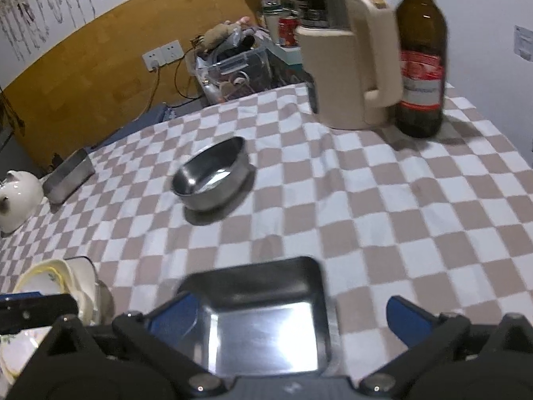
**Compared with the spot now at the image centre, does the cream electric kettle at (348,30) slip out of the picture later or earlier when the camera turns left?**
earlier

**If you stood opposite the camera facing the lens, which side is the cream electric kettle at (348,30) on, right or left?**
left

